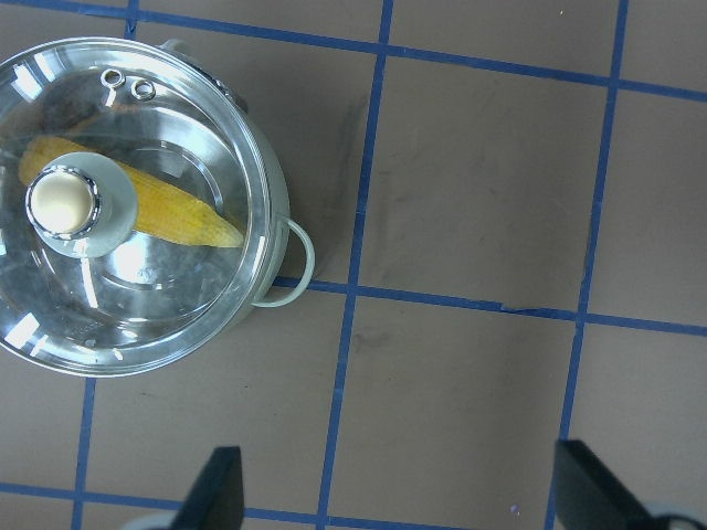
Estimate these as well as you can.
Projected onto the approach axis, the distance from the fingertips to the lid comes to 187 millimeters.
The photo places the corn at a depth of 409 millimeters.
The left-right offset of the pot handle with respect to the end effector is 61 millimeters left.
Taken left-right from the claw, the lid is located 158 millimeters left.
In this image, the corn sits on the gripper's left.
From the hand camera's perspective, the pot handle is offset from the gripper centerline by 14 millimeters up.
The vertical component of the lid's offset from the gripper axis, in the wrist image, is 85 millimeters up.
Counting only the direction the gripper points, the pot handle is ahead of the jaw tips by 232 millimeters.
